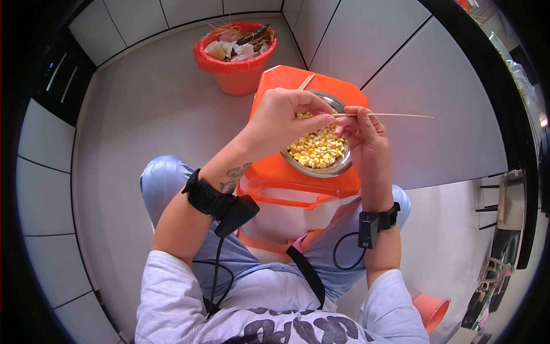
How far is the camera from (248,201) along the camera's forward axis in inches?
8.83

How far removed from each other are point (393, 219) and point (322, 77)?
0.370 meters

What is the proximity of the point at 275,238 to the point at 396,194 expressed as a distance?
1.868 ft

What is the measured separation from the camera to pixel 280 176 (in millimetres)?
343

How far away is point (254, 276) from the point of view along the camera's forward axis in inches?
13.83

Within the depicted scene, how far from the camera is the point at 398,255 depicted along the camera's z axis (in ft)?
0.907

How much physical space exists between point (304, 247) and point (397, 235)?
1.326 ft

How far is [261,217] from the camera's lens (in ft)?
2.593

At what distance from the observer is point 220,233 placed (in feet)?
0.745

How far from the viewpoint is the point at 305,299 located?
0.996 feet

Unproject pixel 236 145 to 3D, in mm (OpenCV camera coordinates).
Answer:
(-57, -33, 199)

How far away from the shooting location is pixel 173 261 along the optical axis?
0.612ft

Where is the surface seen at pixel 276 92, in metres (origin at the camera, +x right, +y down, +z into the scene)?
(-0.009, -0.095, 0.192)

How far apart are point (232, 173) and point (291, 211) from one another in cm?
64.5

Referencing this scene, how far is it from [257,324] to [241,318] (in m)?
0.026

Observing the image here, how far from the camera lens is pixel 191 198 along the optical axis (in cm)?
19.4

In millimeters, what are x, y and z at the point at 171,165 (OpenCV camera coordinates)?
(-185, -13, 243)

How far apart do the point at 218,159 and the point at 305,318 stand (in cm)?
29.2
